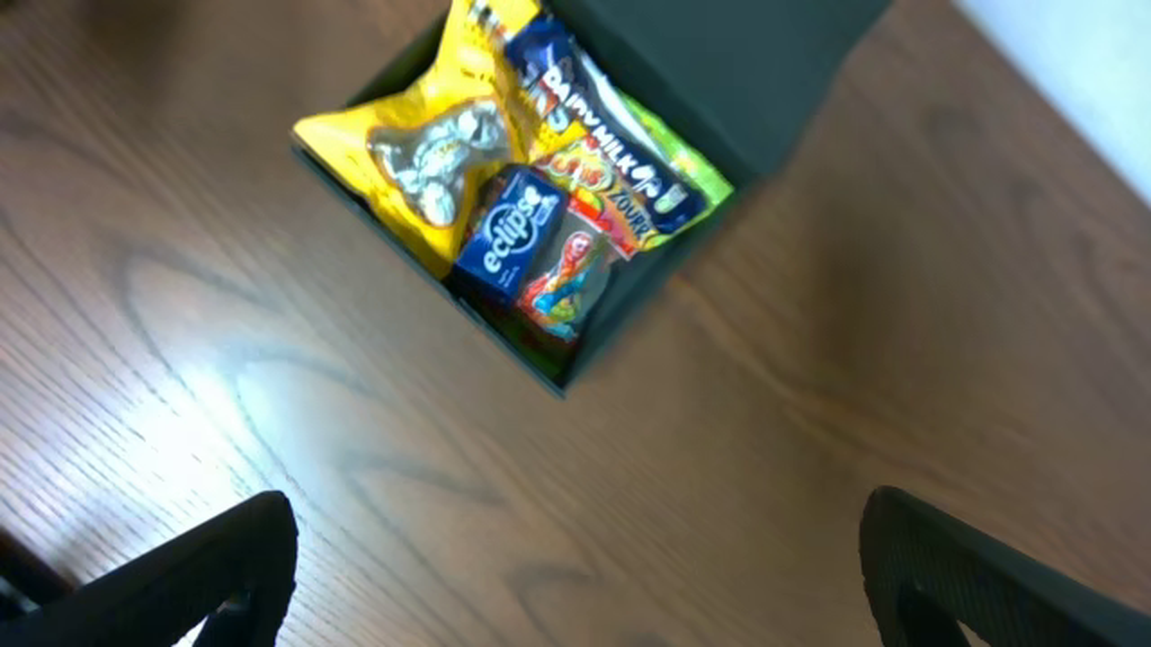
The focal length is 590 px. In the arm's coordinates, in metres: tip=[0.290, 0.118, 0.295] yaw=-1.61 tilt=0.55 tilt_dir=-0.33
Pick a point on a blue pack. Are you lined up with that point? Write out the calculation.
Blue pack: pixel (526, 200)
Where the gripper would land: (494, 413)
Gap right in the picture ≈ 0.014 m
Gap up in the picture ≈ 0.131 m
Picture right, in the arm's axes = (cos(yaw), sin(yaw)) = (cos(-1.61), sin(-1.61)) = (-0.039, -0.999)
Picture up, in the arm's axes = (-sin(yaw), cos(yaw)) = (0.999, -0.039)
Move = gap right × picture right + gap up × picture up = 0.014 × (-0.039, -0.999) + 0.131 × (0.999, -0.039) = (0.130, -0.019) m
Target = tip + move = (0.290, 0.118) + (0.130, -0.019) = (0.420, 0.099) m
Distance to move = √(0.130² + (-0.019)²) = 0.131 m
Lined up (within 0.02 m)? 0.131 ≥ 0.02, so no
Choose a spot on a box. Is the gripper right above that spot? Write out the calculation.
Box: pixel (725, 63)
Where the gripper would land: (494, 413)
Gap right in the picture ≈ 0.136 m
Gap up in the picture ≈ 0.221 m
Picture right, in the arm's axes = (cos(yaw), sin(yaw)) = (cos(-1.61), sin(-1.61)) = (-0.039, -0.999)
Picture up, in the arm's axes = (-sin(yaw), cos(yaw)) = (0.999, -0.039)
Move = gap right × picture right + gap up × picture up = 0.136 × (-0.039, -0.999) + 0.221 × (0.999, -0.039) = (0.215, -0.144) m
Target = tip + move = (0.290, 0.118) + (0.215, -0.144) = (0.505, -0.026) m
Distance to move = √(0.215² + (-0.144)²) = 0.259 m
Lined up (within 0.02 m)? 0.259 ≥ 0.02, so no
